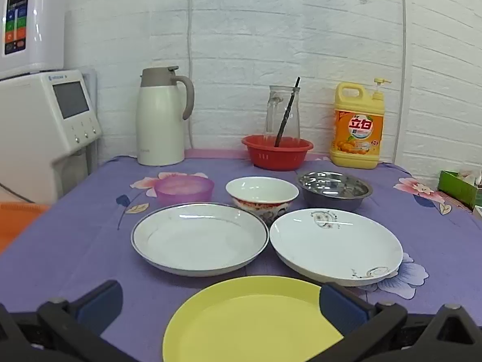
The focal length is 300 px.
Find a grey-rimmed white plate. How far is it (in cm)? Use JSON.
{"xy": [200, 239], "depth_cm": 41.2}
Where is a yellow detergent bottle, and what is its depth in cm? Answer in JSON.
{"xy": [357, 126], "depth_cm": 74.0}
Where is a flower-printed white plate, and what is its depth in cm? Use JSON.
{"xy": [337, 245], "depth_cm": 40.1}
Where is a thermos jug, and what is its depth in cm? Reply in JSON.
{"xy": [161, 116], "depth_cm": 72.0}
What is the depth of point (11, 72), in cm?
57.6
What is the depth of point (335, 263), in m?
0.36
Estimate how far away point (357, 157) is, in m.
0.77
